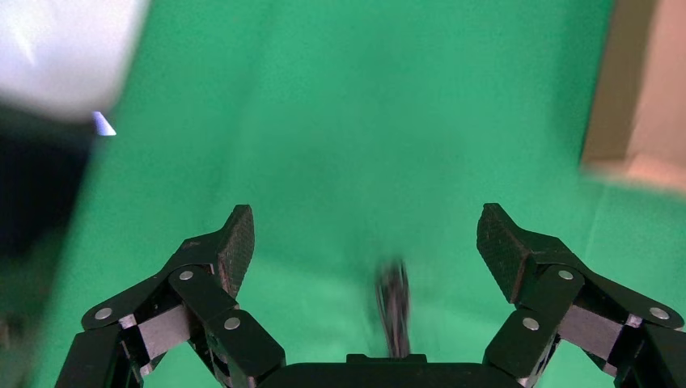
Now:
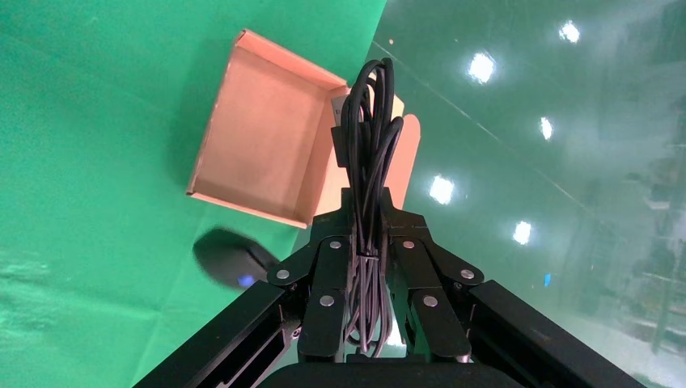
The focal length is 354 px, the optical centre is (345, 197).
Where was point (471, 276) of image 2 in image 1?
on the gripper
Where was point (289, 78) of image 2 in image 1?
out of view
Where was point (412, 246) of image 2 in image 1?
on the gripper
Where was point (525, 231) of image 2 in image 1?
out of view
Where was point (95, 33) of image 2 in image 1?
out of view
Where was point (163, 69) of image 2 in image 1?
out of view
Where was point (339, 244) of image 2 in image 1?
on the gripper
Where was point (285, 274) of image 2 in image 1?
on the gripper
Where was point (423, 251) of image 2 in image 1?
on the gripper
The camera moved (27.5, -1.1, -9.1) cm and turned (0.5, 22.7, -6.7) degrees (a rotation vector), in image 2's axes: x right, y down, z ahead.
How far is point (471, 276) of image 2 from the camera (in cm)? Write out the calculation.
Same point in image 1: it moves with the camera, so can't triangulate
Depth ≈ 9.9 cm
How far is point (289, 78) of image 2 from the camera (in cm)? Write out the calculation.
Same point in image 1: out of view, so can't triangulate
Depth ≈ 52.8 cm
